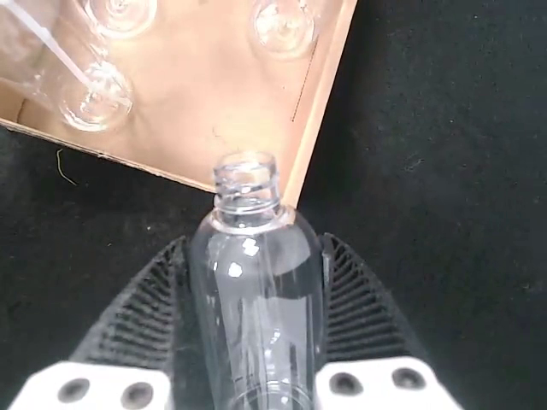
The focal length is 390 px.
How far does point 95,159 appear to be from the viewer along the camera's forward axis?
21.1 centimetres

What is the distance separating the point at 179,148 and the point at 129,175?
31 mm

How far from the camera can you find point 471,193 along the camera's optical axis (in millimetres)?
227

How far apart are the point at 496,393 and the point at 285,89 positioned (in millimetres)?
210

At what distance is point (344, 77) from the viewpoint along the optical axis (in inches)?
8.86

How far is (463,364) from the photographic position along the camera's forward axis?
0.219 metres

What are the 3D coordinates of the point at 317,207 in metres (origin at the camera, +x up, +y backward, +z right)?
(-0.004, -0.219, 0.027)

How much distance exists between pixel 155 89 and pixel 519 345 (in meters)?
0.252

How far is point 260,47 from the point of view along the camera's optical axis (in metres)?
0.220

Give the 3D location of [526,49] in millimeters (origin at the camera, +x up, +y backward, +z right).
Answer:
(91, -234, 155)

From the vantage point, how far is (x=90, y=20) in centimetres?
21.2

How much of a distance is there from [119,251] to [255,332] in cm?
12.0

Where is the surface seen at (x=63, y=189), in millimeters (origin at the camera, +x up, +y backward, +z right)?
(6, -209, -110)

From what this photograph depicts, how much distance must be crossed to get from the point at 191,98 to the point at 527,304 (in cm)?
22.5

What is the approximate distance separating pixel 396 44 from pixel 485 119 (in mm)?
68

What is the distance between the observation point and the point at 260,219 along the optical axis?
0.396ft

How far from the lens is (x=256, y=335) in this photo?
11.7 centimetres

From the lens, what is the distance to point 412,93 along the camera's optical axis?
22.7cm
